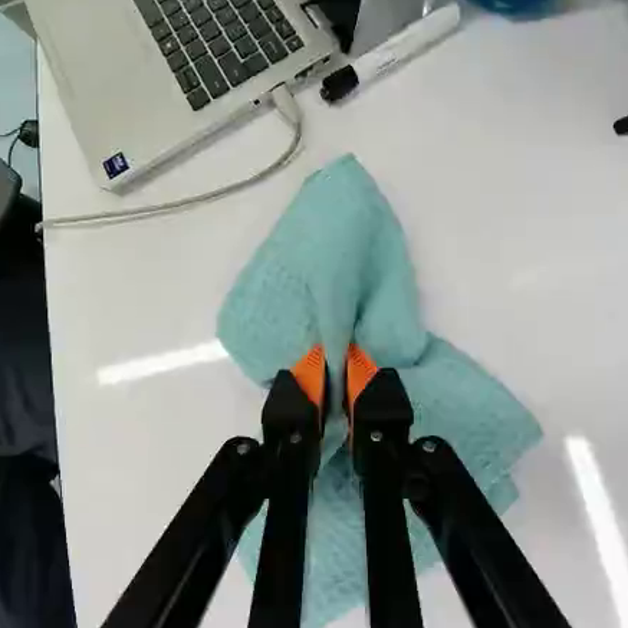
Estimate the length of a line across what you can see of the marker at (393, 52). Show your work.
True size ≈ 12.0 cm
Edge pixels: (321, 97), (459, 11)
Size in the image = √((459 − 321)² + (97 − 11)²) = 163 px
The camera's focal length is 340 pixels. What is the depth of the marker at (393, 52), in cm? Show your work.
Depth = focal length × true size / size in the image = 340 × 12.0 / 163 = 25.0 cm
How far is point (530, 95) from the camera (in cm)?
24.7
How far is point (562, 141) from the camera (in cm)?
23.7
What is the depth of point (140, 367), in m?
0.238
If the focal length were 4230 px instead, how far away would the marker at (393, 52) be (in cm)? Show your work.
Depth = focal length × true size / size in the image = 4230 × 12.0 / 163 = 311.4 cm
